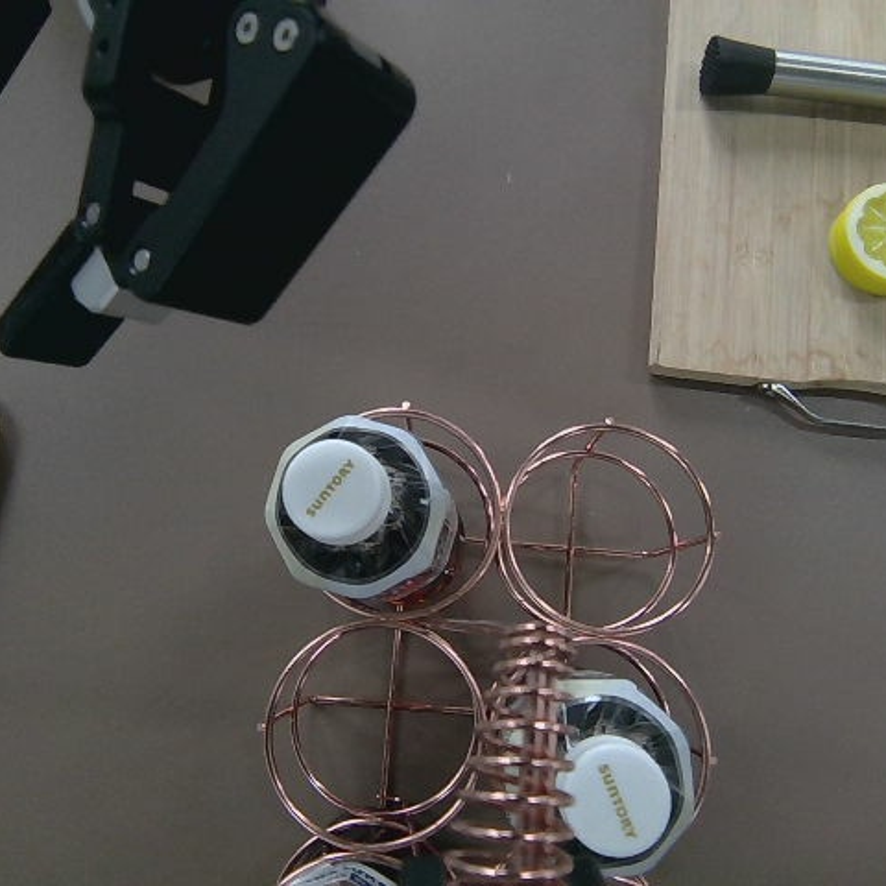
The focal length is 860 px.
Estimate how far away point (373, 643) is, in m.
0.449
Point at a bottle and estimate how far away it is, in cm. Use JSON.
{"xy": [362, 521], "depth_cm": 25.0}
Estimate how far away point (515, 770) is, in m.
0.294
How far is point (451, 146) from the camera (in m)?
0.510
